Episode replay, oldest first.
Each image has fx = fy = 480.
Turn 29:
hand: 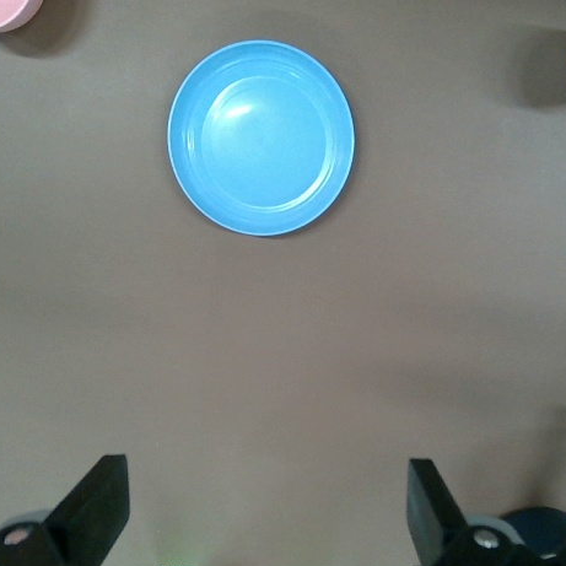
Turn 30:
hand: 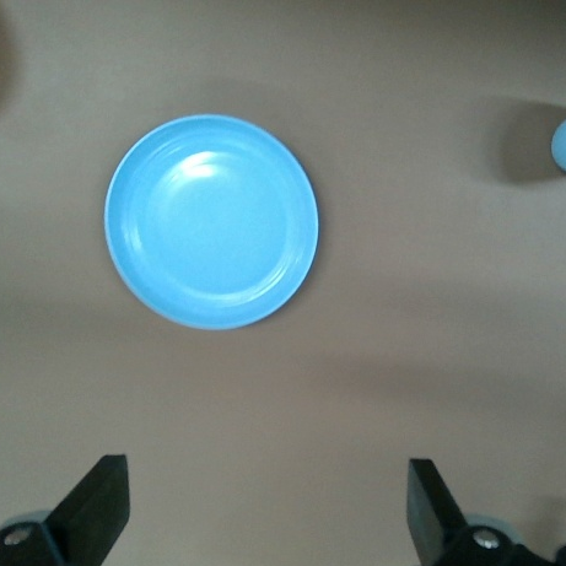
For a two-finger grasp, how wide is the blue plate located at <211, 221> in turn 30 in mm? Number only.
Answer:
201
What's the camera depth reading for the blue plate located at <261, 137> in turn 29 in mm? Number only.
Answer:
520
